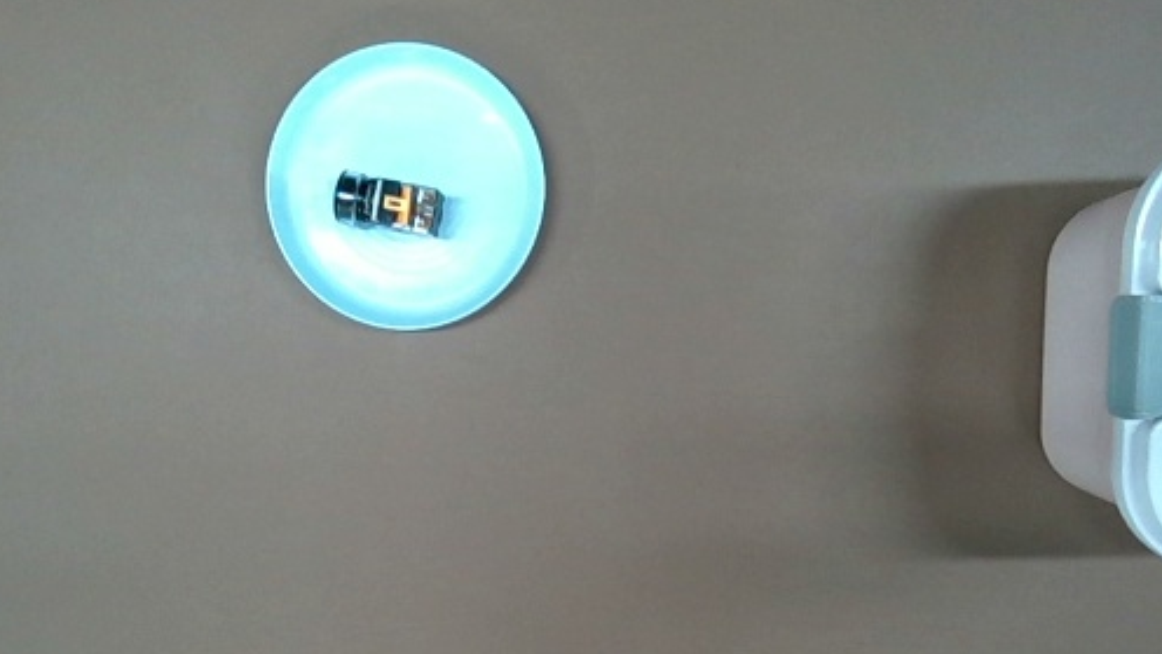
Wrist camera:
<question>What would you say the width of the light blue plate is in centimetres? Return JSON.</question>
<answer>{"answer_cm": 18}</answer>
